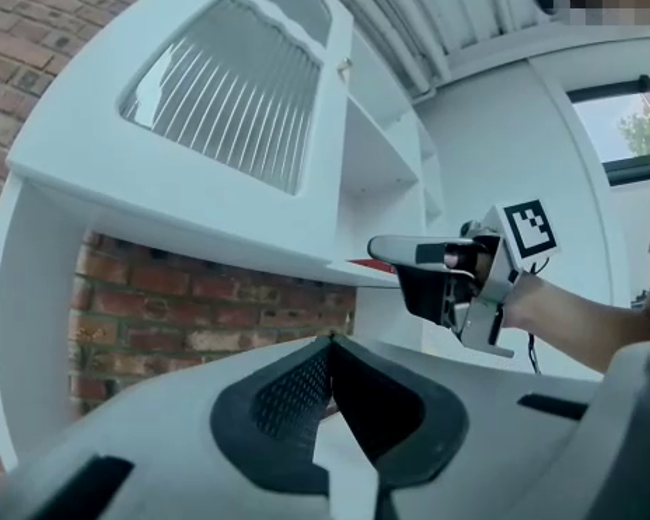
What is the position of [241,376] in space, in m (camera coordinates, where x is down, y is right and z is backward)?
(0.043, -0.030, -0.071)

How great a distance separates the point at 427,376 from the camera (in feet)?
0.23

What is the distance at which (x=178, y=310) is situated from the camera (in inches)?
15.24

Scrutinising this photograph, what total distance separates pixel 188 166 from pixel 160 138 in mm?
30

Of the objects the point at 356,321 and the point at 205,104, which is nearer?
the point at 205,104

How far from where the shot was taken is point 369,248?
0.23 meters

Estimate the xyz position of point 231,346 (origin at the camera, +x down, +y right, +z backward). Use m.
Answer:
(0.211, -0.219, -0.472)

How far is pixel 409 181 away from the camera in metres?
0.60

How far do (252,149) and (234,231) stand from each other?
86 millimetres

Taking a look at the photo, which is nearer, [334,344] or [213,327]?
[334,344]

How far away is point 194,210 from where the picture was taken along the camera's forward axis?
0.14 m

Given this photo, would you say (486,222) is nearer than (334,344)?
No

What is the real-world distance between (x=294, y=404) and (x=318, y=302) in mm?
607

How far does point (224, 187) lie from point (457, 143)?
143.2 centimetres

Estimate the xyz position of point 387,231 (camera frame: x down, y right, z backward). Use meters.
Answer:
(-0.085, 0.194, -0.639)

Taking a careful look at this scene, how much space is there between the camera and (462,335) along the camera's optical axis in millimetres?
187

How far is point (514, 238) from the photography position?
0.507ft

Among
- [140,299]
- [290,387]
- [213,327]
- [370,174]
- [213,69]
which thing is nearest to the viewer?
[290,387]

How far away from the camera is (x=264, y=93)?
0.608ft

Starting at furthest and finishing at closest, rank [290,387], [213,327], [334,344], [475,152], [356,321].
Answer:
1. [475,152]
2. [356,321]
3. [213,327]
4. [334,344]
5. [290,387]

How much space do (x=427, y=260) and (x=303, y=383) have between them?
0.16 m

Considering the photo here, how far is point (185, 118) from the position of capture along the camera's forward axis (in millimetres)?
132

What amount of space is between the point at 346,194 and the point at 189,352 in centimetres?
63.3
